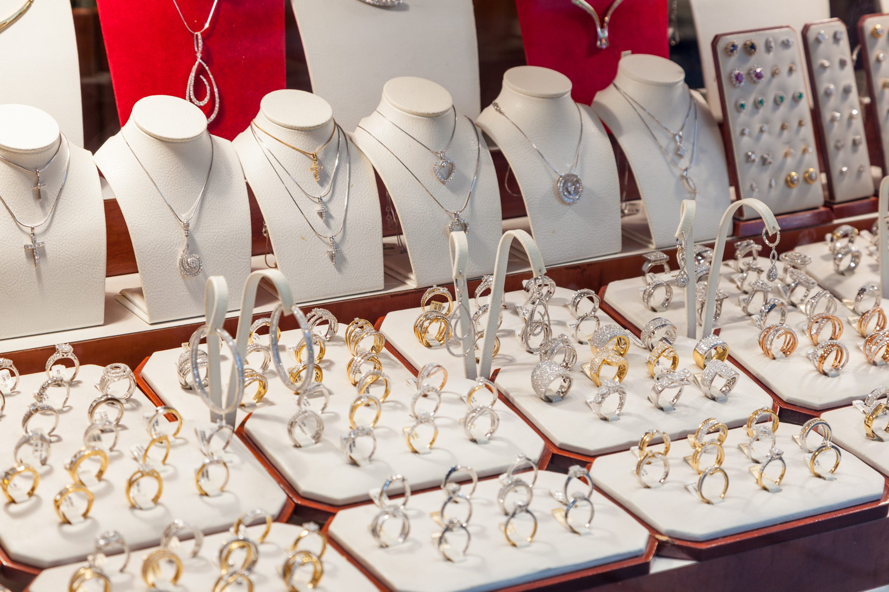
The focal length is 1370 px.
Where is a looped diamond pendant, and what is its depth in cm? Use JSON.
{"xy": [204, 79], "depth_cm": 101.7}
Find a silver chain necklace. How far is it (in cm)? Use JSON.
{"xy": [184, 256], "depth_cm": 91.9}
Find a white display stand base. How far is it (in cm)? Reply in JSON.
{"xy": [391, 444], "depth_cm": 81.2}
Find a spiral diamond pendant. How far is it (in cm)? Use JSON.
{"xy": [189, 258], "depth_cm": 92.0}
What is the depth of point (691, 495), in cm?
78.4
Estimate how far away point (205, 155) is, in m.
0.946
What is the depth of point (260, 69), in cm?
103.6
